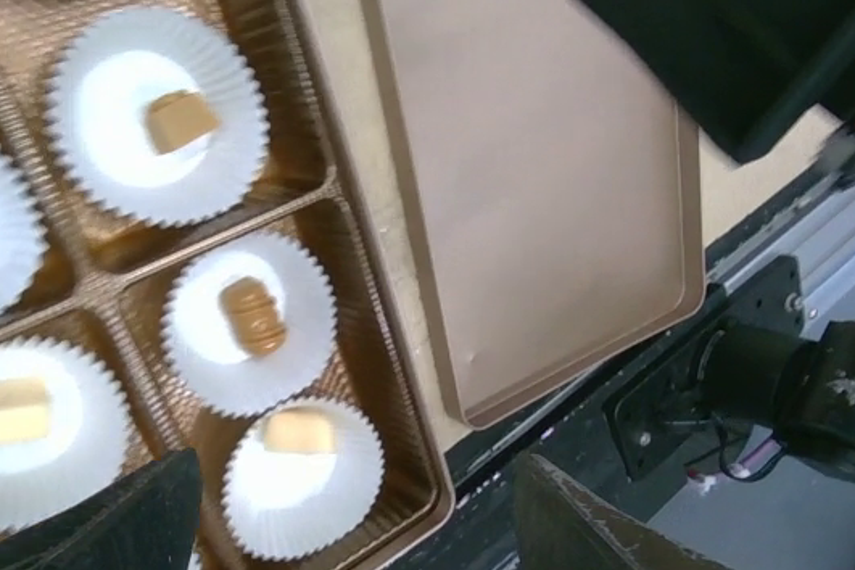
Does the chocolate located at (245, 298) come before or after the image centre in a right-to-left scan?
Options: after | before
after

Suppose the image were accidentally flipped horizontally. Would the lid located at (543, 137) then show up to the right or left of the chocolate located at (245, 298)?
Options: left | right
left

